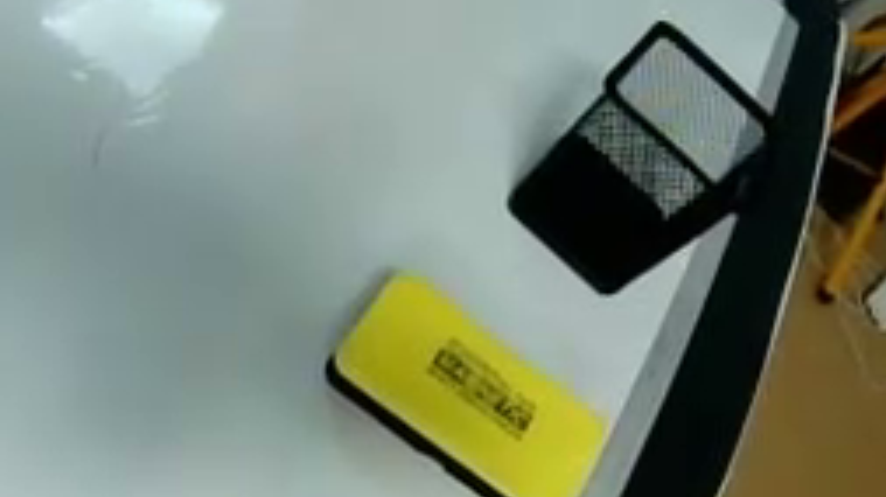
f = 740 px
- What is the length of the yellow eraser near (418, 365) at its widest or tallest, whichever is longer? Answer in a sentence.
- Along its longest axis, the yellow eraser near (418, 365) measures 10.9 cm.
